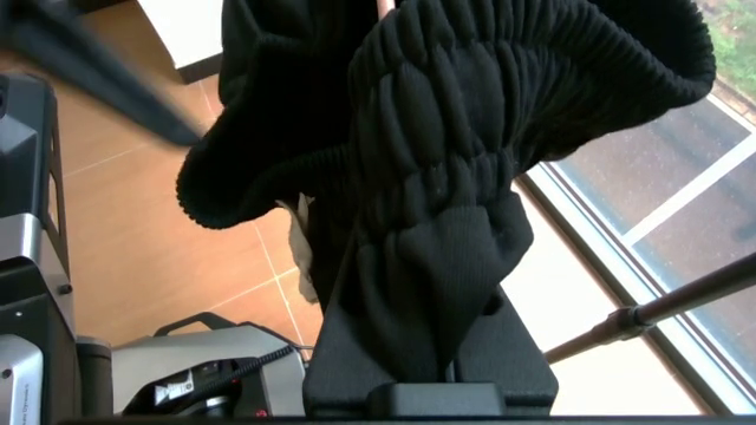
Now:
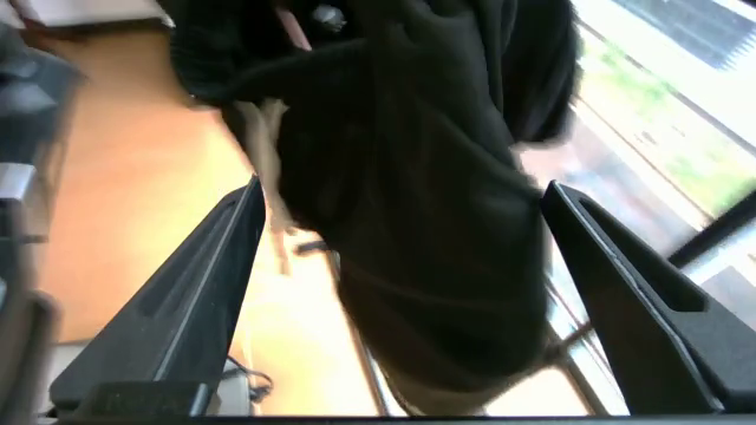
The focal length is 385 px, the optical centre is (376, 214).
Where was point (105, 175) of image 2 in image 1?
[112, 168]
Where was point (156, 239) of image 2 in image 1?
[178, 226]
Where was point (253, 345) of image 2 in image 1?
[295, 316]
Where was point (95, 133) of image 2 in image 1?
[89, 126]
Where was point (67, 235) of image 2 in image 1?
[92, 236]
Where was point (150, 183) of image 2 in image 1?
[158, 169]
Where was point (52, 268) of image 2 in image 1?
[87, 271]
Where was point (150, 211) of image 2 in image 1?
[165, 199]
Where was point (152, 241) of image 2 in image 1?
[175, 229]
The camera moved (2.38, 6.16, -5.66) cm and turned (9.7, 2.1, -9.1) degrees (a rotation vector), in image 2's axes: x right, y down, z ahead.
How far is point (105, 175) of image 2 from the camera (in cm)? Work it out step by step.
Match in image 1: (112, 168)
Lens distortion: small
Without the rotation = (112, 168) rotated by (-9.7, -2.1, 9.1) degrees = (101, 190)
Shift in y = 190 − 175 = 15 px
Pixels from centre = 190 − 214 = -24 px
Depth = (focal length × move down − pixels from centre × move ahead) ÷ shift = (385 × 6.16 − (-24) × (-5.66)) ÷ 15 = (2371.6 − 135.84) ÷ 15 = 2235.76 ÷ 15 = 149.1 cm
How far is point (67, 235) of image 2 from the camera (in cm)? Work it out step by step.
Match in image 1: (92, 236)
Lens distortion: small
Without the rotation = (92, 236) rotated by (-9.7, -2.1, 9.1) degrees = (60, 255)
Shift in y = 255 − 235 = 20 px
Pixels from centre = 255 − 214 = 41 px
Depth = (focal length × move down − pixels from centre × move ahead) ÷ shift = (385 × 6.16 − 41 × (-5.66)) ÷ 20 = (2371.6 − (-232.06)) ÷ 20 = 2603.66 ÷ 20 = 130.2 cm
